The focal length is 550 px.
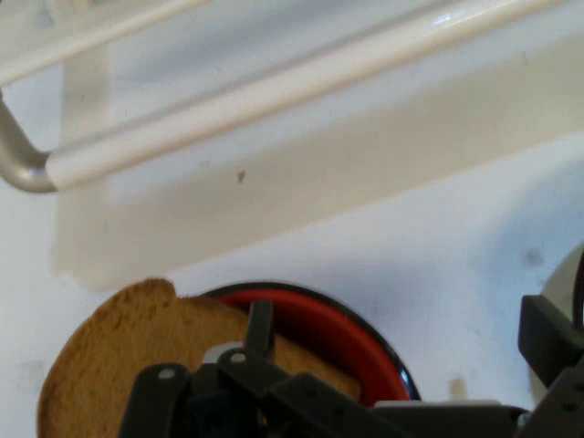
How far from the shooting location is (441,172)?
1.072 ft

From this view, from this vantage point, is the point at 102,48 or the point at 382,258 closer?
the point at 382,258

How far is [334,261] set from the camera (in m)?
0.323

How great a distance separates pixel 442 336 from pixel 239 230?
0.443 feet

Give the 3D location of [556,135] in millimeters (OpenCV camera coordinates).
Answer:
(150, -47, 318)

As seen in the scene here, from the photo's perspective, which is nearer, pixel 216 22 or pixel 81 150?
pixel 81 150

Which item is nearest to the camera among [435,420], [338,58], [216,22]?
[435,420]

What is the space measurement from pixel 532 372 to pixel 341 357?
0.321ft

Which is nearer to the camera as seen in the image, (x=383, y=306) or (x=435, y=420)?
(x=435, y=420)

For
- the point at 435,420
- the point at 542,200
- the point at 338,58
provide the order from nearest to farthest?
1. the point at 435,420
2. the point at 338,58
3. the point at 542,200

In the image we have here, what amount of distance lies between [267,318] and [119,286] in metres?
0.219

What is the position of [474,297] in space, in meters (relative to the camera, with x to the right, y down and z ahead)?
(0.098, 0.042, 0.298)

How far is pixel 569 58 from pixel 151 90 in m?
0.275

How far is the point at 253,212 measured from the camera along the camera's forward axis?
13.66 inches

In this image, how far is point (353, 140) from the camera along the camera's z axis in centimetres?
34.7

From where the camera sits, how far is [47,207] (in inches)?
15.17

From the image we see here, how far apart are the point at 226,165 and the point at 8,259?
0.163 m

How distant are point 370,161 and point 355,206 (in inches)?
1.21

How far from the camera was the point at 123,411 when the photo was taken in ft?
0.797

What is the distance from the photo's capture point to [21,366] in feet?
1.143

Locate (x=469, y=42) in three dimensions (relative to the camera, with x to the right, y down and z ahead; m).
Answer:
(0.111, -0.111, 0.350)

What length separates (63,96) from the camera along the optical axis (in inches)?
16.48

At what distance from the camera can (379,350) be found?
24.4 cm
